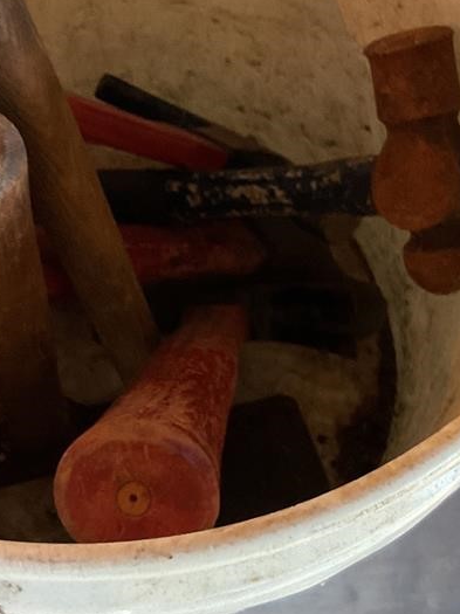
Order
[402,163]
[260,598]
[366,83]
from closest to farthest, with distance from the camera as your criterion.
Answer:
[260,598], [402,163], [366,83]

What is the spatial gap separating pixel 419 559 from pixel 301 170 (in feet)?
0.71

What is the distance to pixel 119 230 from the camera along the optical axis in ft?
2.11

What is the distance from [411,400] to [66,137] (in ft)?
0.79

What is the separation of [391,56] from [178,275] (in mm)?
192

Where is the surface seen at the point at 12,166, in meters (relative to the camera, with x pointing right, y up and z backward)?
(-0.08, 0.05, -0.42)

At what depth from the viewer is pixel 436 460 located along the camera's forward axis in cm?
34

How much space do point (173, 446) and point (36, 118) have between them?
17 cm

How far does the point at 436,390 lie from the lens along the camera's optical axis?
0.58 meters

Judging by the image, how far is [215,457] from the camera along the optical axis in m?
0.50

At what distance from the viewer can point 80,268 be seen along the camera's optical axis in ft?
1.96

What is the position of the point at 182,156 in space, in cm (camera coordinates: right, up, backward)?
(-3, 9, -70)

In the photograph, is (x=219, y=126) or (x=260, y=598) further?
(x=219, y=126)

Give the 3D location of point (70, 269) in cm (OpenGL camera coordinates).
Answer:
(-8, 2, -61)

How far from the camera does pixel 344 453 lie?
706mm

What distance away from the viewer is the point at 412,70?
55cm

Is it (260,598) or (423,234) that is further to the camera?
(423,234)

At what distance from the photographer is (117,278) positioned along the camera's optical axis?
23.8 inches

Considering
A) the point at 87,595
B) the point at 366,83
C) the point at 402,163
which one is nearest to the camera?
the point at 87,595

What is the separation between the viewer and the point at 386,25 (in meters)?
0.63

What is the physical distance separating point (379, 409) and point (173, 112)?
0.23m

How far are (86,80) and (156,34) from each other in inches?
2.3

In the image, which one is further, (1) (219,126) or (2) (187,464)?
(1) (219,126)
